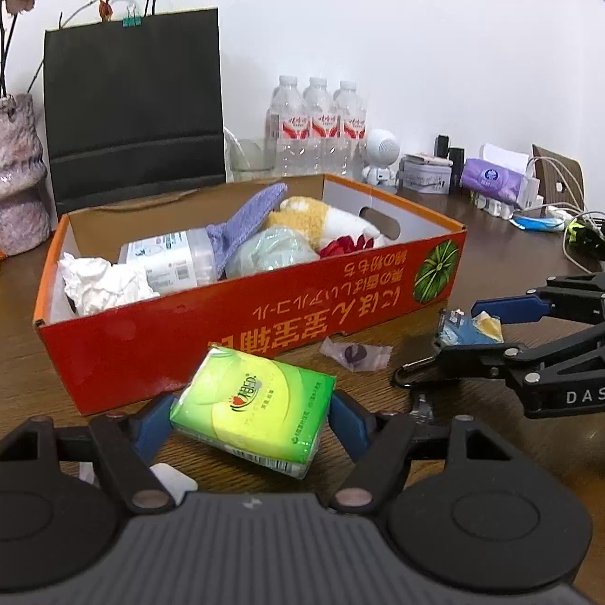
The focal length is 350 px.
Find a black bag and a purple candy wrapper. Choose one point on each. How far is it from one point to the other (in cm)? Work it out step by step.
Black bag: at (134, 107), depth ≈ 40.4 cm
Purple candy wrapper: at (355, 354), depth ≈ 22.7 cm
Offset across the image ≈ 38.9 cm
Depth offset = 40.4 − 22.7 = 17.7 cm
Straight-line distance = √(offset across the image² + depth offset²) = √(38.9² + 17.7²) = 42.7 cm
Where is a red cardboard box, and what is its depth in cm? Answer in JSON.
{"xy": [255, 326], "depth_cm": 21.0}
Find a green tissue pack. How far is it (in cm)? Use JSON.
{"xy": [255, 410], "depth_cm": 14.1}
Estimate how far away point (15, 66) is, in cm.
36.7
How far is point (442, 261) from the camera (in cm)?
26.1
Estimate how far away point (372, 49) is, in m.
0.55
